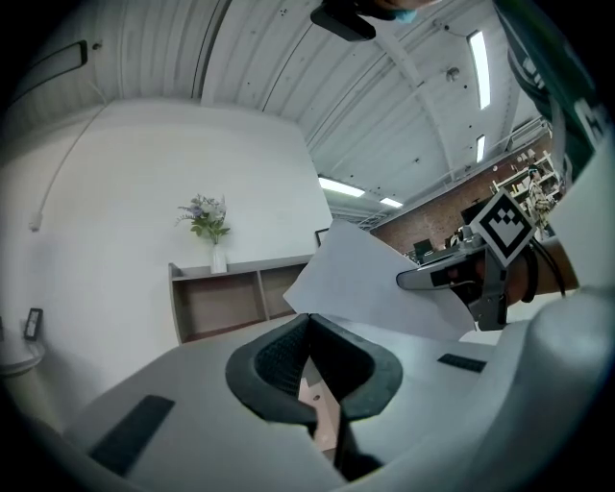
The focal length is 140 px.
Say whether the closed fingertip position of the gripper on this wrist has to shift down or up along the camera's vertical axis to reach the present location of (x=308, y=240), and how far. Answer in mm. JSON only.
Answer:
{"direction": "up", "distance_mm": 85}

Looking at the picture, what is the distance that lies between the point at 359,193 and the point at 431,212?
4.25m

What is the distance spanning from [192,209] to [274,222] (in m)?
0.48

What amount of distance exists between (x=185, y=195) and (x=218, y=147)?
0.48 metres

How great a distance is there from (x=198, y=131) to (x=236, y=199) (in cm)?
72.0

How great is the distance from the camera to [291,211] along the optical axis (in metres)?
0.99

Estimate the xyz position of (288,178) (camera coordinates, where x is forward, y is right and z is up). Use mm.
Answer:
(1097, -164, 537)

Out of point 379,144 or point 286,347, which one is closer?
point 286,347

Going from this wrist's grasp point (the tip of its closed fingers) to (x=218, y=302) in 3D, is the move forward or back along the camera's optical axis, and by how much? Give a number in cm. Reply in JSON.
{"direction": "forward", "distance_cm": 45.3}

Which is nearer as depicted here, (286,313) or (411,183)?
(286,313)

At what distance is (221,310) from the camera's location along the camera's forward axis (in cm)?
55.7

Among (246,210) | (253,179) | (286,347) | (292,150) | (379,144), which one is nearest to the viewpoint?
(286,347)

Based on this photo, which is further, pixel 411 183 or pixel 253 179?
pixel 411 183

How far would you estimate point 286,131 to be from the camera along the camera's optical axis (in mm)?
1380

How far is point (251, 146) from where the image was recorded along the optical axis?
1.00m

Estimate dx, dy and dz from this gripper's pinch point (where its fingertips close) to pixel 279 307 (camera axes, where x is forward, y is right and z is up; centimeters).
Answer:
(59.5, -16.2, -26.9)

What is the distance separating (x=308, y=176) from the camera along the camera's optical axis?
1.26 meters

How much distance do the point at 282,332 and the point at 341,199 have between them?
4284 mm

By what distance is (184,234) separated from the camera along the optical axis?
570mm

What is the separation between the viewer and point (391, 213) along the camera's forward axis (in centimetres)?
578.4

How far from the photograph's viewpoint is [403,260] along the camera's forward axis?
20.7cm

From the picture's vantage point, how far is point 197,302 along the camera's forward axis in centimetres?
51.2

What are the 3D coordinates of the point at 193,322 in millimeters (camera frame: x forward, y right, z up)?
(475, -486, -325)

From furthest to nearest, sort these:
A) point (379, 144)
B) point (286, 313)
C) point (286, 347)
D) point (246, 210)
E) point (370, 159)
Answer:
1. point (370, 159)
2. point (379, 144)
3. point (246, 210)
4. point (286, 313)
5. point (286, 347)

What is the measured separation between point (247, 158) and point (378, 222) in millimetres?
6316

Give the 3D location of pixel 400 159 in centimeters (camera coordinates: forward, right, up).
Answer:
(278.1, 212.2, 201.9)

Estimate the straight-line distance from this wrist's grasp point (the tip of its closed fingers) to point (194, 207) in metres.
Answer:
0.60
